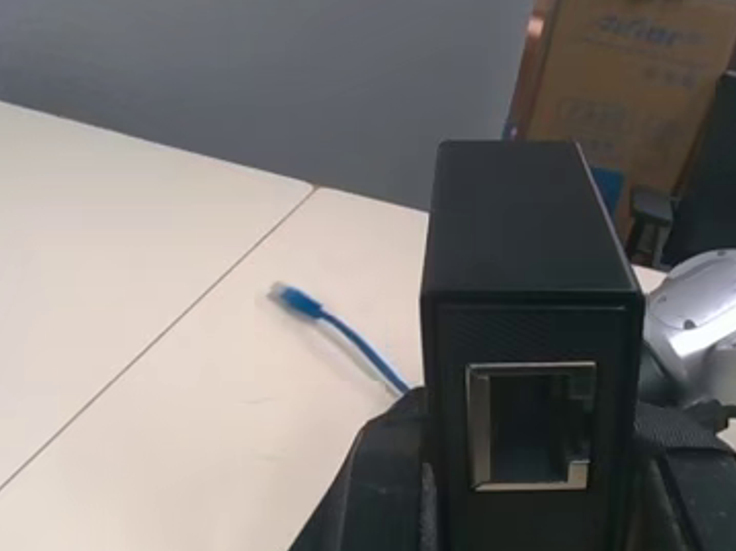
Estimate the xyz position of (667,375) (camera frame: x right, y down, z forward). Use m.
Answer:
(0.120, 0.040, 0.313)

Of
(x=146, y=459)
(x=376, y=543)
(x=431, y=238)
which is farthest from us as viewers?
(x=146, y=459)

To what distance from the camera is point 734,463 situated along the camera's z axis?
70mm

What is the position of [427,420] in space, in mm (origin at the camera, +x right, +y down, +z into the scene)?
(6, 14, 79)

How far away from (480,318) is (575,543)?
26mm

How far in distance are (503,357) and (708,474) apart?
21 millimetres

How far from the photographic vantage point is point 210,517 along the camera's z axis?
0.333 meters

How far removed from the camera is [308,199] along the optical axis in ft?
2.146

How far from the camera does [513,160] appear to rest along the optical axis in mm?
108

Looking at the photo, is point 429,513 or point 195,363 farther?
point 195,363

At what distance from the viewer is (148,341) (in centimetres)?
44.5

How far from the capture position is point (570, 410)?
0.074m

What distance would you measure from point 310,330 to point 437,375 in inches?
15.80

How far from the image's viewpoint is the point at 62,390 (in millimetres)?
397

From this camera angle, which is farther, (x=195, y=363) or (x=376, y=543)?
(x=195, y=363)

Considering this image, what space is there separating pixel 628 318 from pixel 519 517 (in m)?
0.023

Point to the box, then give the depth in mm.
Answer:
[523, 267], 77 mm

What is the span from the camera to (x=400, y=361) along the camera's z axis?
0.457 m
